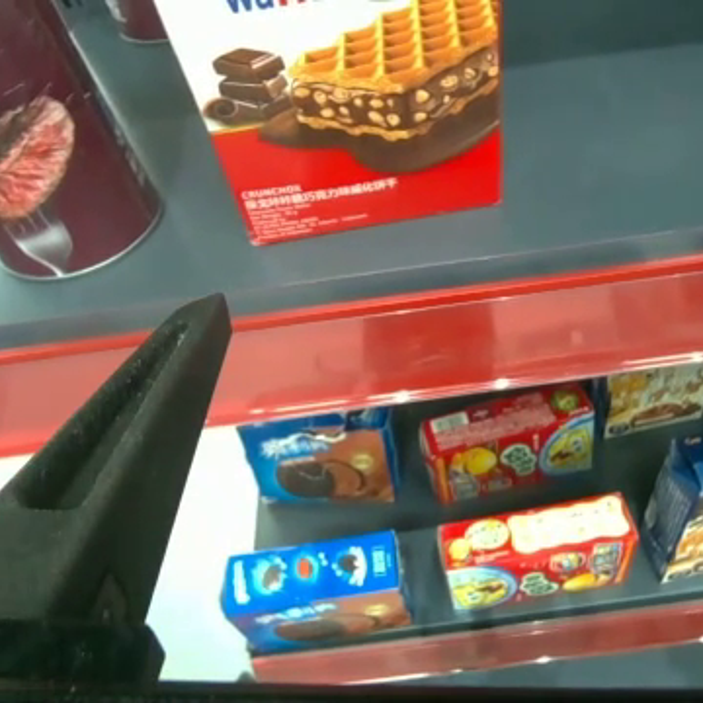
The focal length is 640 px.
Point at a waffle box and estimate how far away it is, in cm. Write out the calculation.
Position in the image: (344, 86)
Edges: (204, 122), (498, 122)
Size in pixels = 498 - 204 = 294 px
Real size ≈ 9.1 cm
Distance from the camera = focal length · real size / size in pixels = 640 · 9.1 / 294 = 19.8 cm
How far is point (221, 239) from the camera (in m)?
0.232
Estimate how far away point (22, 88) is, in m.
0.183
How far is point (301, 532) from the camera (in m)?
0.565
